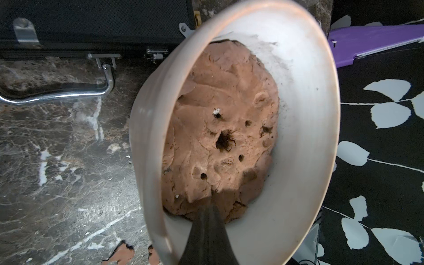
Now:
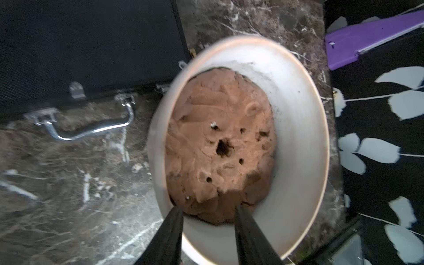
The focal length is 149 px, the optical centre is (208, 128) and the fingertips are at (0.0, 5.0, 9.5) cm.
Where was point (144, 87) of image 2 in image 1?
[130, 47]
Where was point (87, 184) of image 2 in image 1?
[44, 163]
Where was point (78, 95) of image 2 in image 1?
[28, 38]
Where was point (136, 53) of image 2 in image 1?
out of view
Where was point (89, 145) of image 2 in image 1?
[47, 114]
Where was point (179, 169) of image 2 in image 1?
[170, 162]
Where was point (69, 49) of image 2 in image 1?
out of view
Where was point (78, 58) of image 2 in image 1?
out of view
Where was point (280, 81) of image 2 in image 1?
[298, 73]
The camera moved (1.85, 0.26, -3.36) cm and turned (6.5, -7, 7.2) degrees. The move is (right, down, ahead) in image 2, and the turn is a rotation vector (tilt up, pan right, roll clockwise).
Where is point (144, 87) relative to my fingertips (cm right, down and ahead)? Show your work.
Match in image 1: (130, 47)
Lens distortion: small
With the camera's turn undone = (130, 47) rotated by (-6.5, 7, -7.2) degrees = (148, 79)
Parallax in y = 79 - 87 = -8 px, too small to triangulate
Estimated depth ~ 20.4 cm
Right of the camera ~ -8.8 cm
Down from the camera ~ -5.3 cm
From the fingertips = (right, down, depth) - fingertips = (-8.8, -5.3, 20.4) - (0.0, 5.0, 9.5) = (-8.8, -10.3, 10.9) cm
Between the fingers? no
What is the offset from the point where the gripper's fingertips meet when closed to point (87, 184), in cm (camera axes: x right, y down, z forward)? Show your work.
Match in image 1: (44, 163)
Lens distortion: small, but non-square pixels can throw off triangulation
Estimated depth ~ 21.6 cm
Right of the camera ~ -17.6 cm
Down from the camera ~ 7.6 cm
From the fingertips = (right, down, depth) - fingertips = (-17.6, 7.6, 21.6) - (0.0, 5.0, 9.5) = (-17.6, 2.6, 12.1) cm
Between the fingers? no
